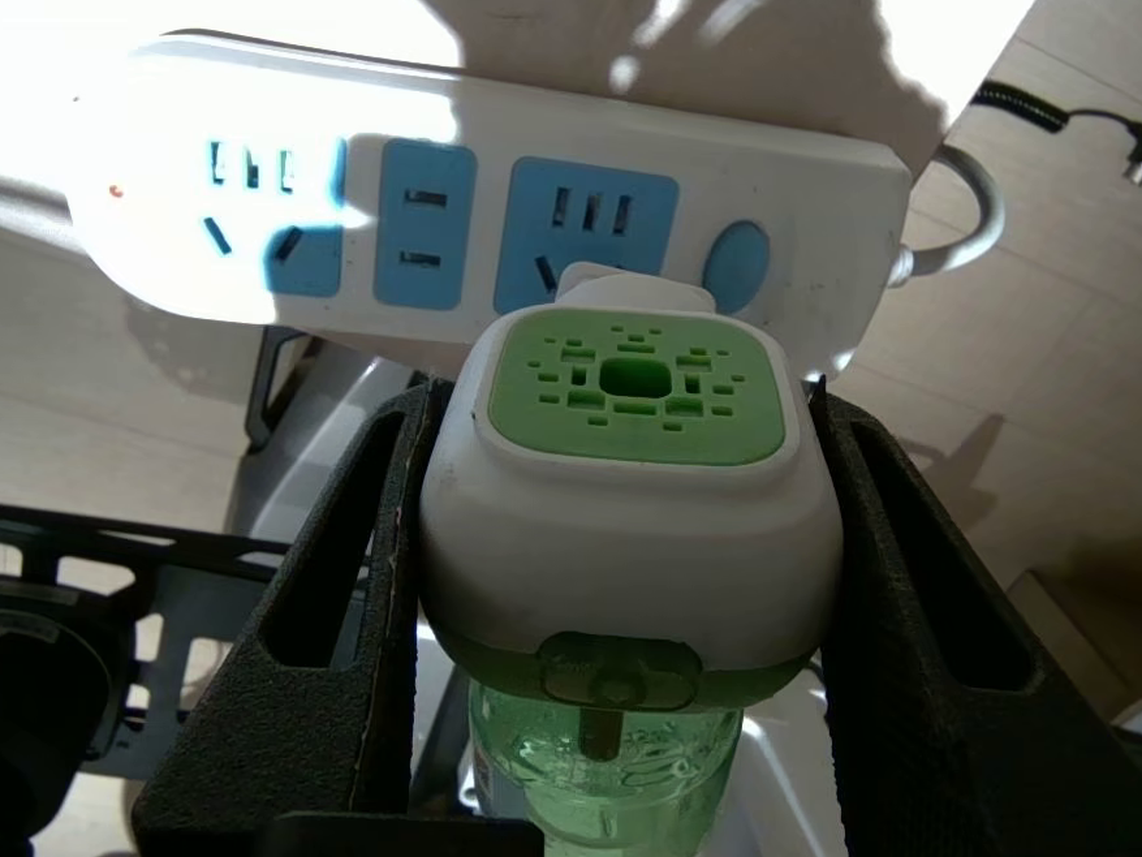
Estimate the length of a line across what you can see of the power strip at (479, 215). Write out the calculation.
Actual size ≈ 18.9 cm
Opposite edges: (69, 157), (888, 274)
Apparent size = √((888 − 69)² + (274 − 157)²) = 827 px
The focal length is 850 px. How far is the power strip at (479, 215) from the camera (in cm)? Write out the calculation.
Depth = focal length × actual size / apparent size = 850 × 18.9 / 827 = 19.4 cm
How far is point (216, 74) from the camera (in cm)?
18.0
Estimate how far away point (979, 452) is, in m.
1.17
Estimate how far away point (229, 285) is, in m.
0.20
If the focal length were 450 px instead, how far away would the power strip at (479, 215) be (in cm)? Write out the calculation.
Depth = focal length × actual size / apparent size = 450 × 18.9 / 827 = 10.3 cm
